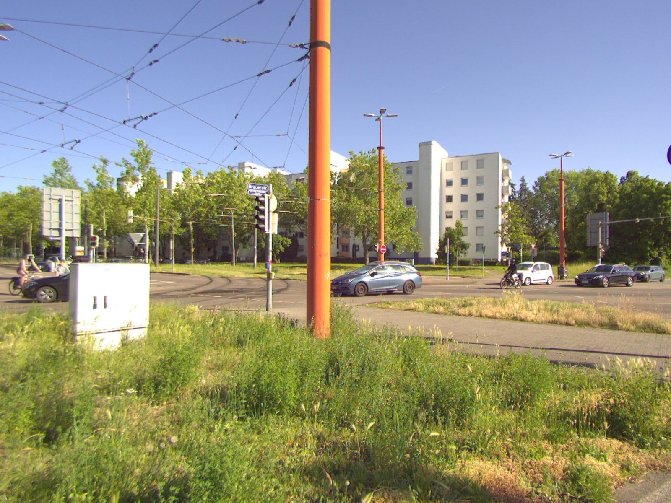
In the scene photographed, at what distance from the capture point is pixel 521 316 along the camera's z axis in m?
10.9

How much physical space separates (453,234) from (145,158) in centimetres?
4084

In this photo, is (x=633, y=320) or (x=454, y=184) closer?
(x=633, y=320)

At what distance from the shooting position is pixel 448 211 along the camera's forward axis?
7290cm

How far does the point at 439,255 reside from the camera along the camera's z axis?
198 feet

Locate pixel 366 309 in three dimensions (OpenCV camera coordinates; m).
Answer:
(0.93, 1.66, 12.25)

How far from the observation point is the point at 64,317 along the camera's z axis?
6.64 meters

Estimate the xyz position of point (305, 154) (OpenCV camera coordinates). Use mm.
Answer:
(-553, -1706, 7609)

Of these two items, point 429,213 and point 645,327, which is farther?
point 429,213

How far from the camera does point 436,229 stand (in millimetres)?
72789

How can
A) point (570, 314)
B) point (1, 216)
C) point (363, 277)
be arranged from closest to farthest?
point (570, 314), point (363, 277), point (1, 216)

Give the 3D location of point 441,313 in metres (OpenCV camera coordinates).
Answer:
(3.02, 1.68, 11.64)

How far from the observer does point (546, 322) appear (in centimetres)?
975

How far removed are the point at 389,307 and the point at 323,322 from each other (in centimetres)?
563

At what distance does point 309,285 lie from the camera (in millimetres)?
7566

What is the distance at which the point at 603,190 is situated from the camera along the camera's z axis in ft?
243

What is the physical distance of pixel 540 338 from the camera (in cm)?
792

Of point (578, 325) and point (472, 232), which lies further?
point (472, 232)

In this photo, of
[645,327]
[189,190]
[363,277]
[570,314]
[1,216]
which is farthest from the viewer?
[1,216]

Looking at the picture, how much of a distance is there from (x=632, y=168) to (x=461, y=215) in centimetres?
3453

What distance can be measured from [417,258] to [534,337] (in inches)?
2520

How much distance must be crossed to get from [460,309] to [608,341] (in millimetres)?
4600

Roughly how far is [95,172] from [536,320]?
54.0 metres
